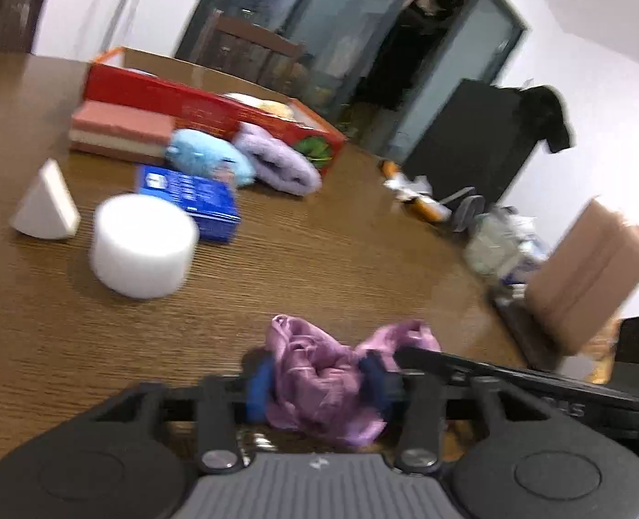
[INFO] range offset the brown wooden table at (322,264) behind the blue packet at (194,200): 7.1 cm
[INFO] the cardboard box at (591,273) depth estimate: 37.2 cm
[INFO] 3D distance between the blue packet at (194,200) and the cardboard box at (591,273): 50.0 cm
